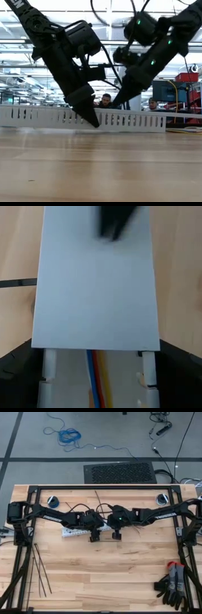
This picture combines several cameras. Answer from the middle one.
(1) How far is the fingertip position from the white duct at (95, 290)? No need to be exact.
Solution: approx. 4 cm
